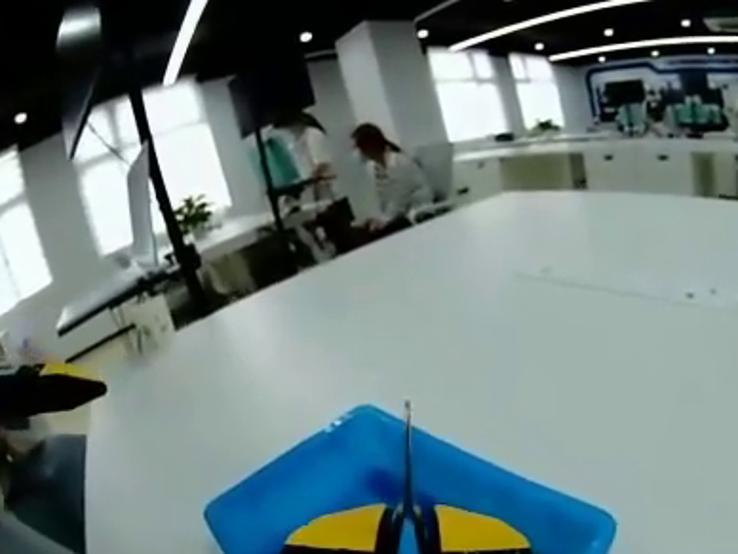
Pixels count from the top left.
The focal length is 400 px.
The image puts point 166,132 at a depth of 373 cm.
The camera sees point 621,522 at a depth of 15 cm.
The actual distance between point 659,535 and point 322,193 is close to 225 cm.
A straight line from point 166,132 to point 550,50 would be 584 cm long.
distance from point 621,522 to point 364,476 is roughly 16 cm
